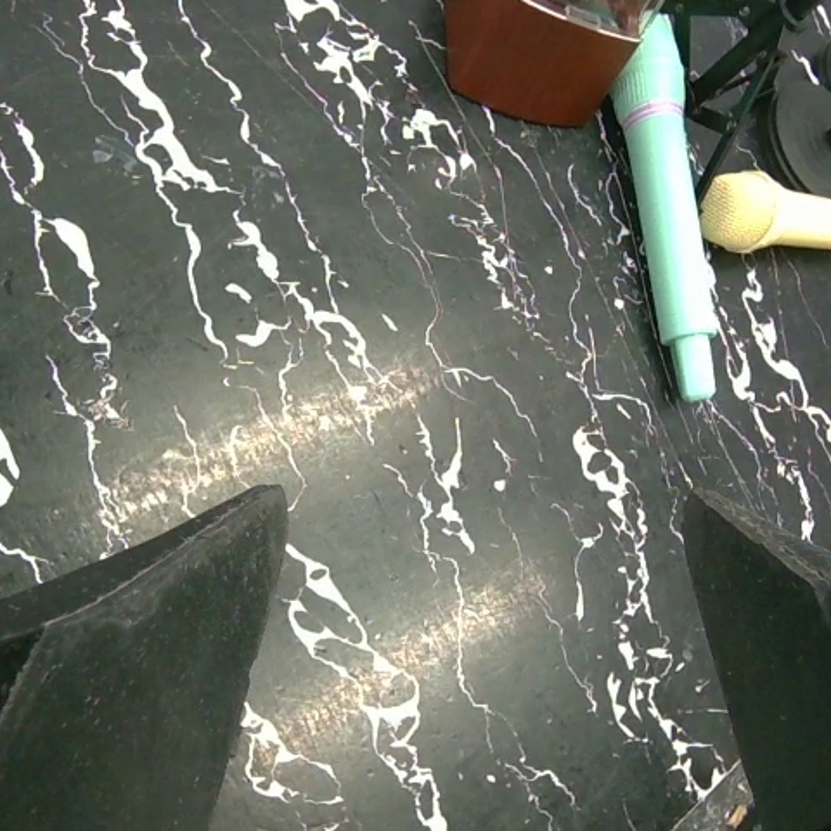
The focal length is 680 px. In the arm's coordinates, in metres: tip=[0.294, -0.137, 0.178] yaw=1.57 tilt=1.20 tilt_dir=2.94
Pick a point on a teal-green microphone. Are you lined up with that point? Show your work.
Teal-green microphone: at (650, 90)
Spot straight below the gripper: (312, 556)
Offset right in the image ≈ 0.165 m
Offset up in the image ≈ 0.271 m
Image right, in the arm's axes = (cos(yaw), sin(yaw)) = (cos(1.57), sin(1.57)) = (0.001, 1.000)
Image up, in the arm's axes = (-sin(yaw), cos(yaw)) = (-1.000, 0.001)
Move = offset right × image right + offset up × image up = 0.165 × (0.001, 1.000) + 0.271 × (-1.000, 0.001) = (-0.271, 0.165) m
Goal = tip + move = (0.294, -0.137) + (-0.271, 0.165) = (0.023, 0.028) m
Distance to move = √((-0.271)² + 0.165²) = 0.317 m
Lined up (within 0.02 m)? 0.317 ≥ 0.02, so no
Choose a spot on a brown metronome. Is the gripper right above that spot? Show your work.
Brown metronome: at (542, 61)
Spot straight below the gripper: (312, 556)
Offset right in the image ≈ 0.089 m
Offset up in the image ≈ 0.256 m
Image right, in the arm's axes = (cos(yaw), sin(yaw)) = (cos(1.57), sin(1.57)) = (0.001, 1.000)
Image up, in the arm's axes = (-sin(yaw), cos(yaw)) = (-1.000, 0.001)
Move = offset right × image right + offset up × image up = 0.089 × (0.001, 1.000) + 0.256 × (-1.000, 0.001) = (-0.256, 0.089) m
Goal = tip + move = (0.294, -0.137) + (-0.256, 0.089) = (0.038, -0.048) m
Distance to move = √((-0.256)² + 0.089²) = 0.271 m
Lined up (within 0.02 m)? 0.271 ≥ 0.02, so no
